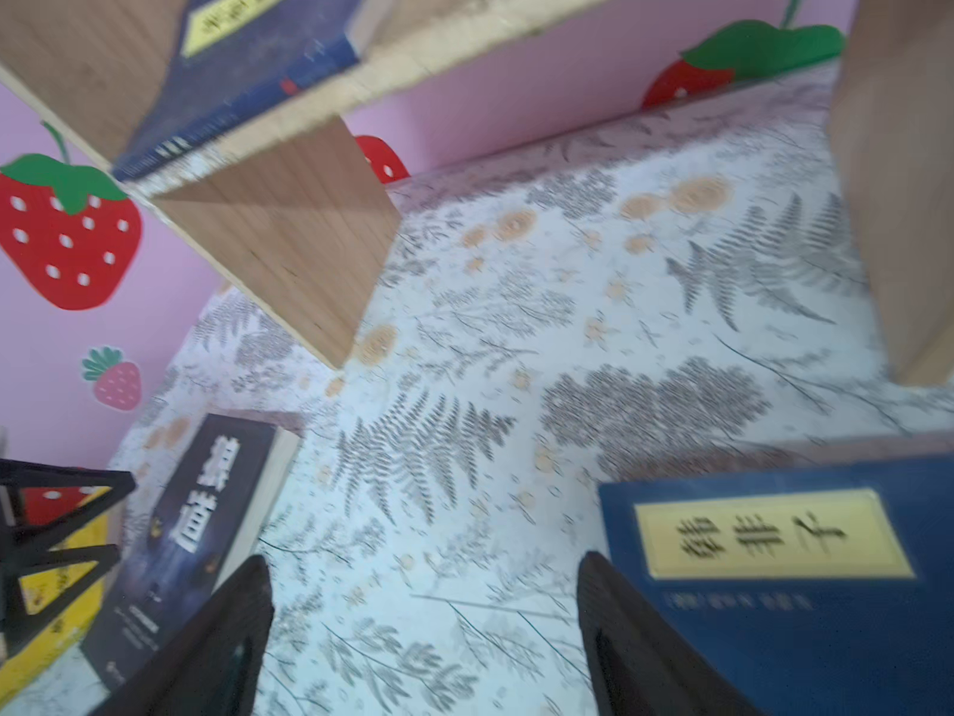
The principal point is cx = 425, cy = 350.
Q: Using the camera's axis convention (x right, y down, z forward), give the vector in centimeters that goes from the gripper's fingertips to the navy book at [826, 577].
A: (16.9, 3.9, 7.3)
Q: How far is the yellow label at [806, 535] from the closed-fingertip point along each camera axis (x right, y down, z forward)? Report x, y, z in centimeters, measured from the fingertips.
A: (16.7, 2.5, 8.0)
